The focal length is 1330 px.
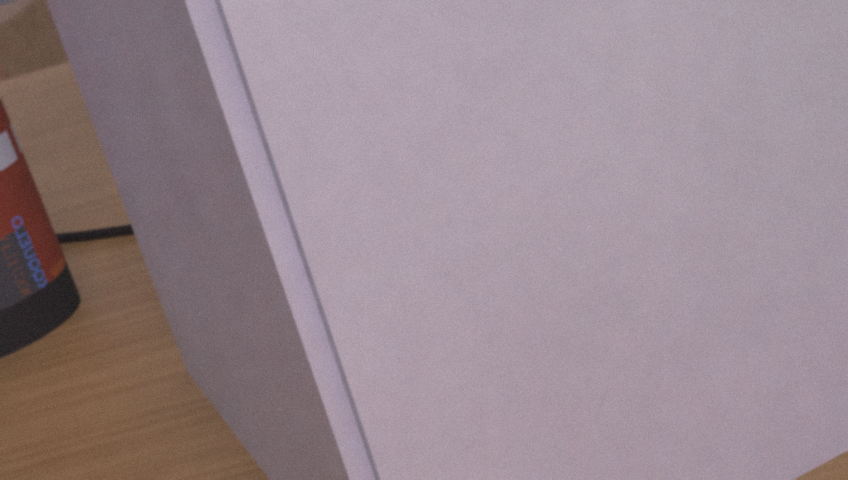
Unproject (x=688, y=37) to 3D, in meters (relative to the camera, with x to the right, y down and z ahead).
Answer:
(0.044, -0.034, 0.221)

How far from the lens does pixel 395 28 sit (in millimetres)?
201

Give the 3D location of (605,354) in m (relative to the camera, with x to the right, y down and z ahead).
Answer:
(0.031, 0.020, 0.228)

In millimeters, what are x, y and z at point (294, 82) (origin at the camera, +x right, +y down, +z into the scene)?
(-19, -23, 196)

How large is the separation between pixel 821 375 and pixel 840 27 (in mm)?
64

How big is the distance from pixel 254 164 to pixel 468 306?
0.04m

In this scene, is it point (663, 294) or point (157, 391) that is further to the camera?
point (157, 391)

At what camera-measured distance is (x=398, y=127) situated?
20.4 centimetres

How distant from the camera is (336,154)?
0.20m

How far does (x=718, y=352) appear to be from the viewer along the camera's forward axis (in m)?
0.24

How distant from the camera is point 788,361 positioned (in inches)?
9.64

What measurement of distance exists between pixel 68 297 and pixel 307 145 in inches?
11.08

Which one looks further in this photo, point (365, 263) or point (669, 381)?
point (669, 381)

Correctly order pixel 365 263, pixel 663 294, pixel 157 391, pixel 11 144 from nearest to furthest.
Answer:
pixel 365 263 < pixel 663 294 < pixel 157 391 < pixel 11 144

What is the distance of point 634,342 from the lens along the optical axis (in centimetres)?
23.0

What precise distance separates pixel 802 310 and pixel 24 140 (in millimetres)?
615

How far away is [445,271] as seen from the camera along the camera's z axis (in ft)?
0.70

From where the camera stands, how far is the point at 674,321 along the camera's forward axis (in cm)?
23.3

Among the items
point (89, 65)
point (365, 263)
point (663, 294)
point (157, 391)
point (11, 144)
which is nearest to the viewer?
point (365, 263)

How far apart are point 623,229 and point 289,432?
78 millimetres

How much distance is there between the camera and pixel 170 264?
0.32m

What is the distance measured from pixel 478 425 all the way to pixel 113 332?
9.30 inches
